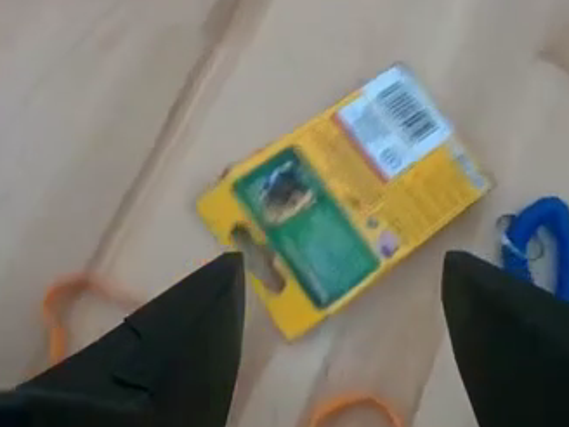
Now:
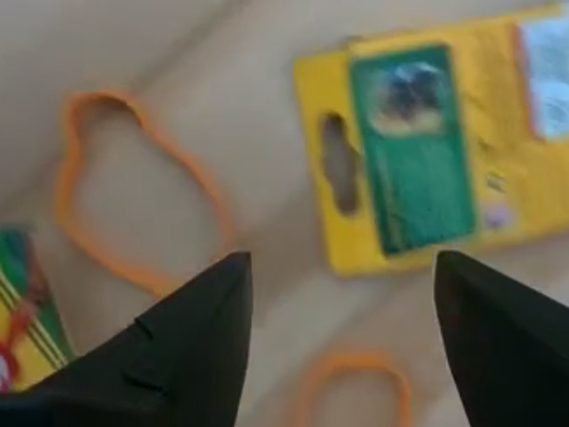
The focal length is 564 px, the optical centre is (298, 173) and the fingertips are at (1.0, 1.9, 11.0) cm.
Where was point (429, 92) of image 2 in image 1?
[295, 180]
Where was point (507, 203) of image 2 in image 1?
[388, 233]
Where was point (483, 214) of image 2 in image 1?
[376, 247]
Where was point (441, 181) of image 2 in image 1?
[333, 236]
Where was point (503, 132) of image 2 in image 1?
[360, 185]
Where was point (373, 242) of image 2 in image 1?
[307, 302]
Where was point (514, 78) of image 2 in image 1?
[350, 148]
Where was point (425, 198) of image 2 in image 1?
[329, 254]
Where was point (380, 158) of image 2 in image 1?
[284, 240]
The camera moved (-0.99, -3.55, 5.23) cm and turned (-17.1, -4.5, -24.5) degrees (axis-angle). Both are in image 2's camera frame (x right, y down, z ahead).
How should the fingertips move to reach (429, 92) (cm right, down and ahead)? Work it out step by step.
In image 1: (295, 180)
Lens distortion: small
Without the rotation = (295, 180) rotated by (17.1, 4.5, 24.5) degrees = (373, 20)
Parallax in y = 20 - 92 = -72 px
Pixels from centre = 20 - 173 = -153 px
Depth = (focal length * move down - pixels from centre * move ahead) / parallax = (564 * (-3.55) - (-153) * 5.23) / (-72) = (-2002.2 - (-800.19)) / (-72) = -1202.01 / (-72) = 16.7 cm
Right of the camera = (x - centre x) * depth / focal length = (429 - 298) * 16.7 / 564 = 3.9 cm
Down from the camera = (y - centre y) * depth / focal length = (92 - 173) * 16.7 / 564 = -2.4 cm
Offset = (right, down, depth) - fingertips = (3.9, -2.4, 16.7) - (1.0, 1.9, 11.0) = (2.9, -4.3, 5.7) cm
Between the fingers? no
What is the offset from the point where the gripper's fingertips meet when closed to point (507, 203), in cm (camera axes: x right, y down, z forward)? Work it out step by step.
In image 1: (388, 233)
Lens distortion: small
Without the rotation = (388, 233) rotated by (17.1, 4.5, 24.5) degrees = (436, 110)
Parallax in y = 110 - 203 = -93 px
Pixels from centre = 110 - 173 = -63 px
Depth = (focal length * move down - pixels from centre * move ahead) / parallax = (564 * (-3.55) - (-63) * 5.23) / (-93) = (-2002.2 - (-329.49)) / (-93) = -1672.71 / (-93) = 18.0 cm
Right of the camera = (x - centre x) * depth / focal length = (507 - 298) * 18.0 / 564 = 6.7 cm
Down from the camera = (y - centre y) * depth / focal length = (203 - 173) * 18.0 / 564 = 1.0 cm
Offset = (right, down, depth) - fingertips = (6.7, 1.0, 18.0) - (1.0, 1.9, 11.0) = (5.7, -0.9, 7.0) cm
Between the fingers? no
